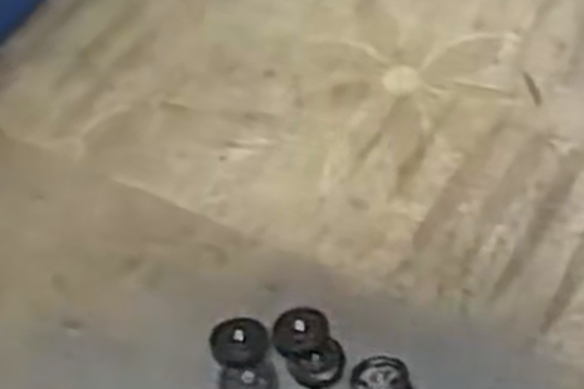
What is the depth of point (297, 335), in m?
0.38
